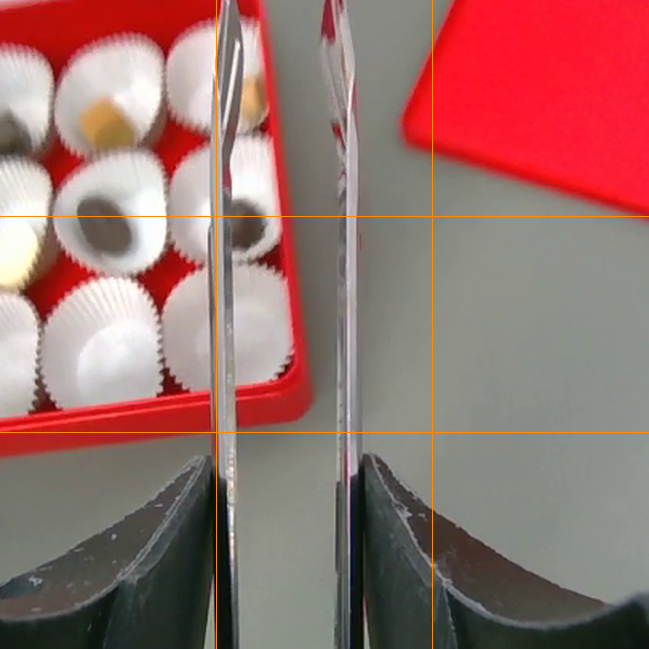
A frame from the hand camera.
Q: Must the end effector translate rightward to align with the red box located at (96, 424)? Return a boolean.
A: false
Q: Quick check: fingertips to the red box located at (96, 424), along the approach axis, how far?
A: 3.7 inches
